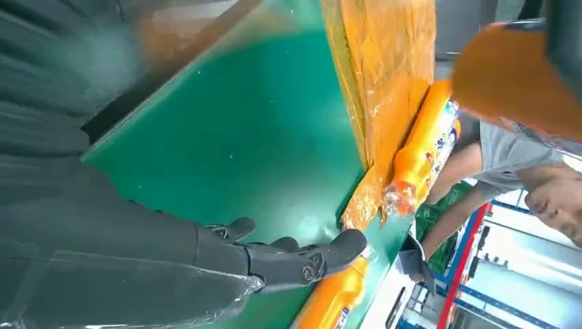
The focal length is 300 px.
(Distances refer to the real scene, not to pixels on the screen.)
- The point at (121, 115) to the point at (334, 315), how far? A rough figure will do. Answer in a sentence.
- In the real scene, the point at (121, 115) and the point at (334, 315) are separated by 40 cm, point to point.
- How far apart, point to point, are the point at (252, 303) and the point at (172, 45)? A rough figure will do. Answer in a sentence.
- The distance from the point at (252, 303) to the point at (172, 45) is 32 cm.
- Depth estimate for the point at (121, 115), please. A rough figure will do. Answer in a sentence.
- The camera is separated from the point at (121, 115) by 20 cm.
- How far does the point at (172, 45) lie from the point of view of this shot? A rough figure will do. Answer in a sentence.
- The point at (172, 45) lies at roughly 21 cm from the camera.
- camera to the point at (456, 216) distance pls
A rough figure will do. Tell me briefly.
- The point at (456, 216) is at a depth of 112 cm.
